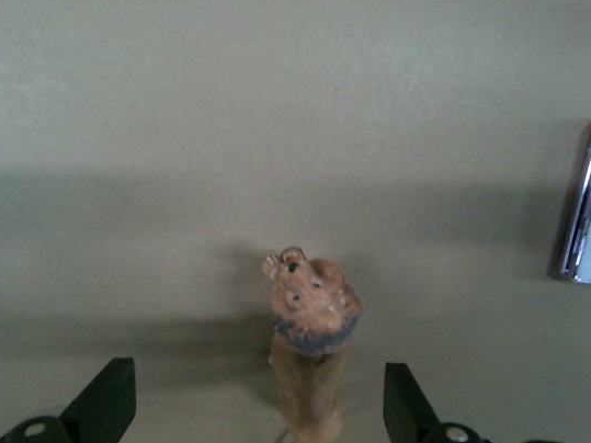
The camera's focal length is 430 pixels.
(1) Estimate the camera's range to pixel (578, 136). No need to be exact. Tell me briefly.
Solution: The depth of pixel (578, 136) is 22 cm.
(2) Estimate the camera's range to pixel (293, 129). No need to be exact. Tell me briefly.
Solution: The depth of pixel (293, 129) is 20 cm.
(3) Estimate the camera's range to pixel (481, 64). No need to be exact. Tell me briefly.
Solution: The depth of pixel (481, 64) is 21 cm.
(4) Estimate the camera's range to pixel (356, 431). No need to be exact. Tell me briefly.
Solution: The depth of pixel (356, 431) is 23 cm.
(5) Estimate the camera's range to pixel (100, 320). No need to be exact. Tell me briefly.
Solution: The depth of pixel (100, 320) is 20 cm.
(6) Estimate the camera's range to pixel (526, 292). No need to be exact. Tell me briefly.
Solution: The depth of pixel (526, 292) is 23 cm.
